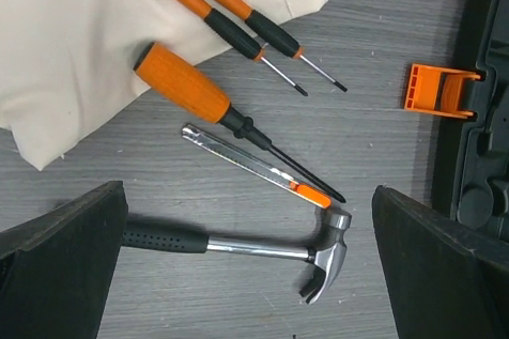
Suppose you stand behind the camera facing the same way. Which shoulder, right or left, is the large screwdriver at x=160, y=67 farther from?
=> Right
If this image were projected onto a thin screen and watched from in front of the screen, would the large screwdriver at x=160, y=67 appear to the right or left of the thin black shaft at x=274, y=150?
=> Left
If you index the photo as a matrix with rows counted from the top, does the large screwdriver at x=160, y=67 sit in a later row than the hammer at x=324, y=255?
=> No
